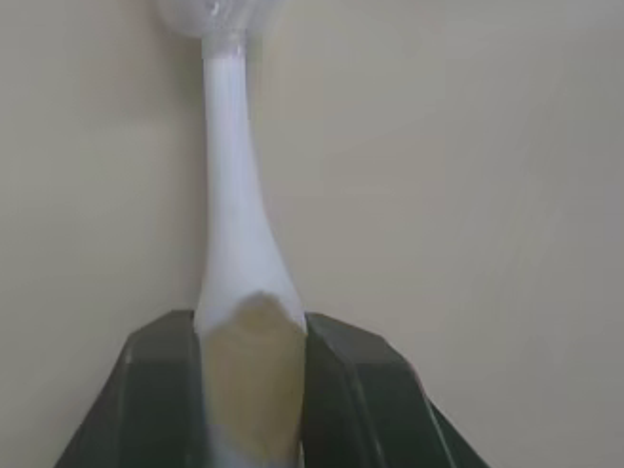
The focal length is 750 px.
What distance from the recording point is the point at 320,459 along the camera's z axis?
78 millimetres

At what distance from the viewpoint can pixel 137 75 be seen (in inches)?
4.64

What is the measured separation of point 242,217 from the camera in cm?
9.9

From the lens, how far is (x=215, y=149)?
10.1 cm

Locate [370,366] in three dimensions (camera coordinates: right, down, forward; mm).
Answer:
(6, 13, 76)

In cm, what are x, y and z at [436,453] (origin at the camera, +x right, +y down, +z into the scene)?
(1.1, 1.9, 6.7)

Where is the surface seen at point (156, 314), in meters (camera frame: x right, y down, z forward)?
(-0.023, 0.012, 0.108)

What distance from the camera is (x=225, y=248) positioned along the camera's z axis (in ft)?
0.32

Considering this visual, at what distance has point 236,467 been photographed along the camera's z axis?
0.08 meters

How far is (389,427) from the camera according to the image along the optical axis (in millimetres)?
69

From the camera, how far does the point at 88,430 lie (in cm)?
6.6

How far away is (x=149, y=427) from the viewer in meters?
0.07
